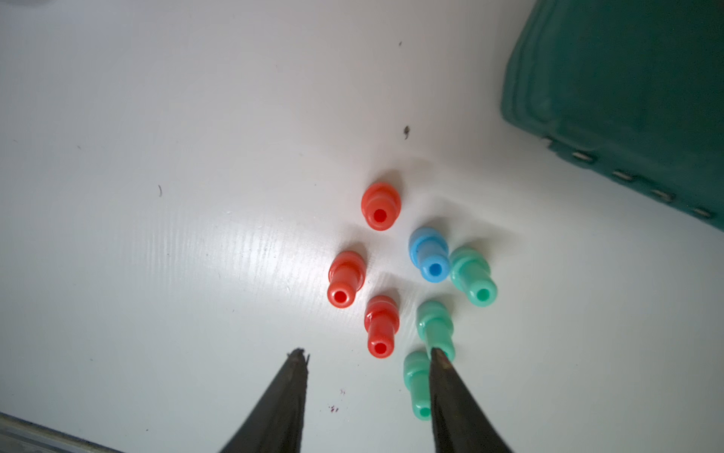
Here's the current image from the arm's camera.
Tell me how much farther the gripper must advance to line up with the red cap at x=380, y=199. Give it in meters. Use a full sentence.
The axial distance from the jaws to the red cap at x=380, y=199 is 0.071 meters.
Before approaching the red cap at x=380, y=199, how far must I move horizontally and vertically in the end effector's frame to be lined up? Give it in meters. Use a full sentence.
It's 0.006 meters right and 0.035 meters up in the gripper's frame.
